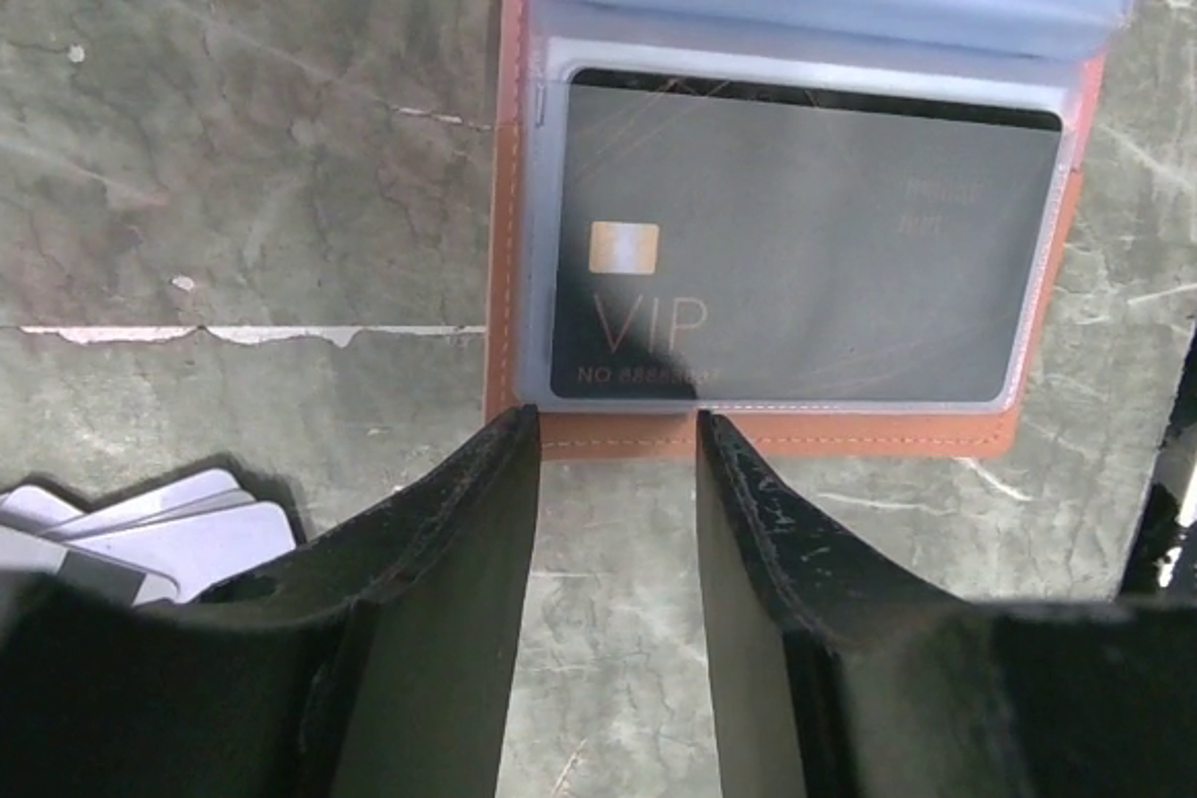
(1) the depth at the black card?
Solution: 15.0 cm
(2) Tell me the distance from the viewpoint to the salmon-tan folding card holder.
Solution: 14.2 cm
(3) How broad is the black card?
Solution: 5.5 cm
